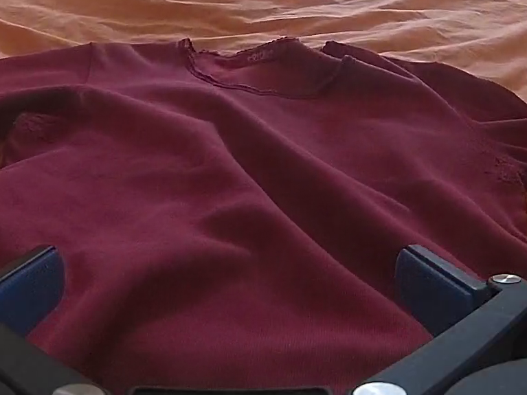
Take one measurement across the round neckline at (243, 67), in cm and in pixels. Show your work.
True size ≈ 15.9 cm
Edge pixels: (187, 67), (345, 67)
Size in pixels = 345 - 187 = 158 px
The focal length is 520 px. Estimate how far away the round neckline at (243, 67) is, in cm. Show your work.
Depth = focal length · true size / size in pixels = 520 · 15.9 / 158 = 52.3 cm
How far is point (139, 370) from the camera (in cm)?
22.1
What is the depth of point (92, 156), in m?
0.363
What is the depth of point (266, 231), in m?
0.300
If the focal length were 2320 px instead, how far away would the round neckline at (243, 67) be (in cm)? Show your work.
Depth = focal length · true size / size in pixels = 2320 · 15.9 / 158 = 233.5 cm
